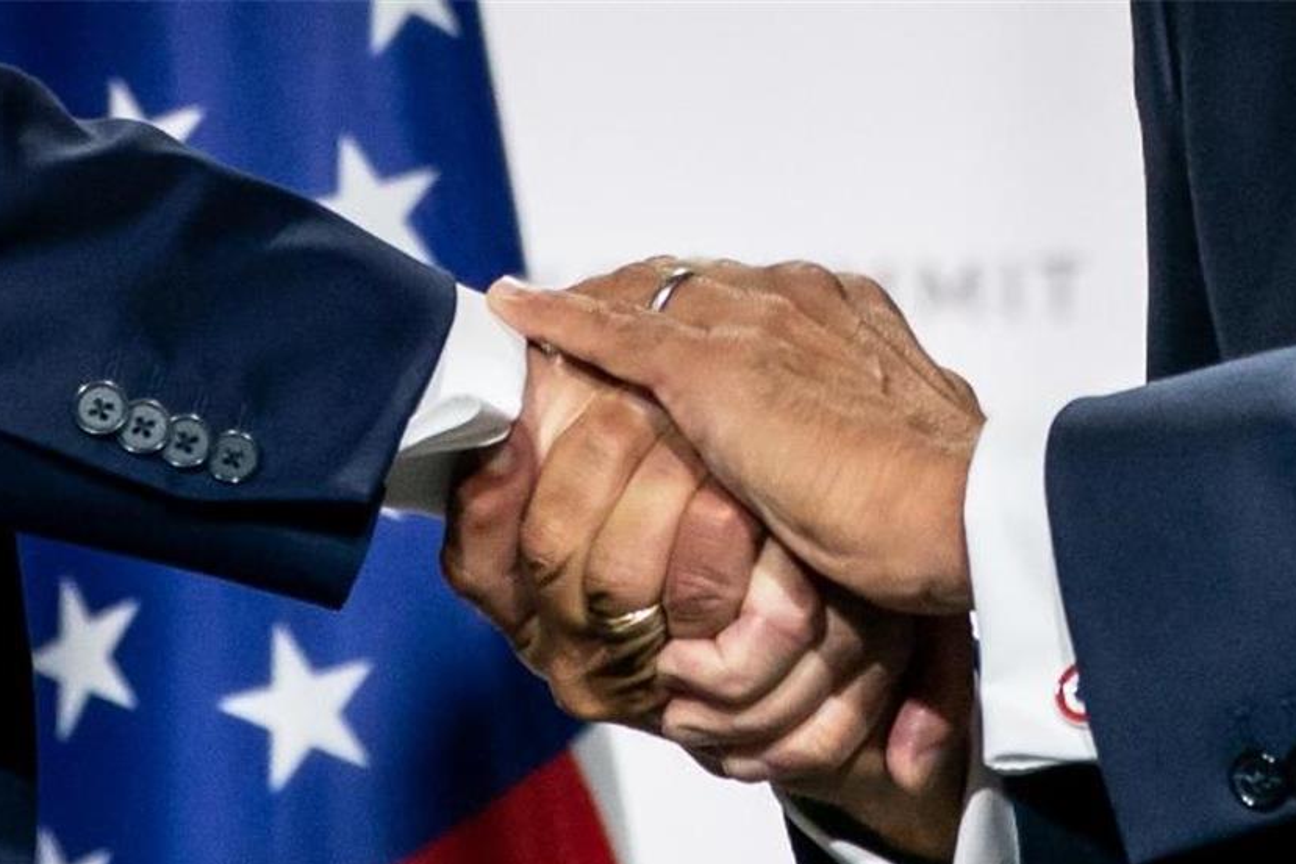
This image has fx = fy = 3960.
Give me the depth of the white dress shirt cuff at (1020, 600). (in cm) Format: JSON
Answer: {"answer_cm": 111.3}
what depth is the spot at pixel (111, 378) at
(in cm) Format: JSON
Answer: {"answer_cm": 109.4}
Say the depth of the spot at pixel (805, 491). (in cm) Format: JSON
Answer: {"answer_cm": 119.9}
